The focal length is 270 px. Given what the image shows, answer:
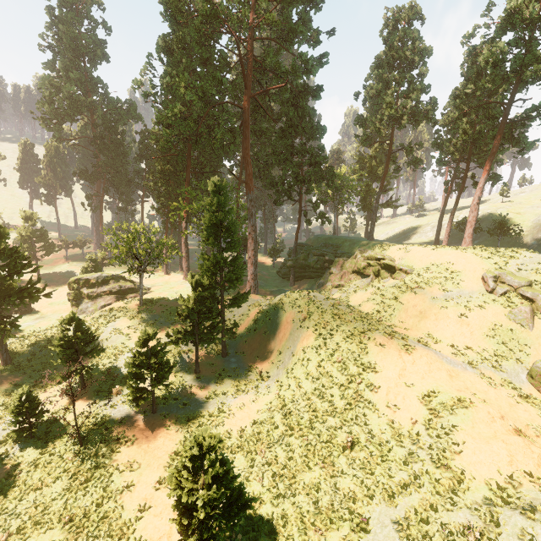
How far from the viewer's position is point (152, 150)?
2416 inches

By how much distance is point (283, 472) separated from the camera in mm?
13930

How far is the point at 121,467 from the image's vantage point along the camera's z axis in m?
14.8

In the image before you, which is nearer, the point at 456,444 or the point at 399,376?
the point at 456,444

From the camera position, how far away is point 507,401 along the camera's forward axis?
15719 mm

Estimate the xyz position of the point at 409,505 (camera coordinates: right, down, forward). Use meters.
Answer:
(5.72, 9.68, 11.12)

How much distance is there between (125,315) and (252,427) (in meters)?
20.8

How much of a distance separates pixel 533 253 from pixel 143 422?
34287 millimetres

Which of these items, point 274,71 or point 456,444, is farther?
point 274,71

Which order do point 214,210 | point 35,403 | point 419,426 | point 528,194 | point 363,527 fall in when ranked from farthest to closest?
point 528,194, point 214,210, point 35,403, point 419,426, point 363,527

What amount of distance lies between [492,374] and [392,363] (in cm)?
733

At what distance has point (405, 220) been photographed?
260 feet

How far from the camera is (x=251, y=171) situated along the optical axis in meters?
34.4

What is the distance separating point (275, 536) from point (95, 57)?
80108 millimetres

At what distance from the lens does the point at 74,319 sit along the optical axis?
19.4 metres

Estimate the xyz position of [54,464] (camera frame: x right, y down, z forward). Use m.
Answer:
(-12.03, 10.81, 15.07)

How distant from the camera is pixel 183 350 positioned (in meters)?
26.4

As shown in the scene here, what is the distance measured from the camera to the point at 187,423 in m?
18.1

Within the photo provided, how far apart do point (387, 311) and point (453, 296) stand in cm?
557

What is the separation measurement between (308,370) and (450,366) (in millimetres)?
9343

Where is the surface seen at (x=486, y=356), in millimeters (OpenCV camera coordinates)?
(15894, 6314, 19906)

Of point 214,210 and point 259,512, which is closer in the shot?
point 259,512

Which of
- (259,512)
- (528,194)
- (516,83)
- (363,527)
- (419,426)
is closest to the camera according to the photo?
(363,527)
